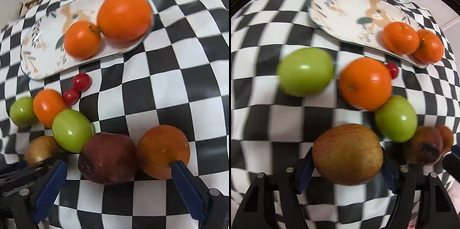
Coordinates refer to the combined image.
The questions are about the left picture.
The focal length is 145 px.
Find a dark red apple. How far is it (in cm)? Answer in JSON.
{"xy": [108, 158], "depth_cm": 13.7}
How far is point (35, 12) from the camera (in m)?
0.247
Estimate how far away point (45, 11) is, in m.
0.240
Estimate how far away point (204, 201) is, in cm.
6.2
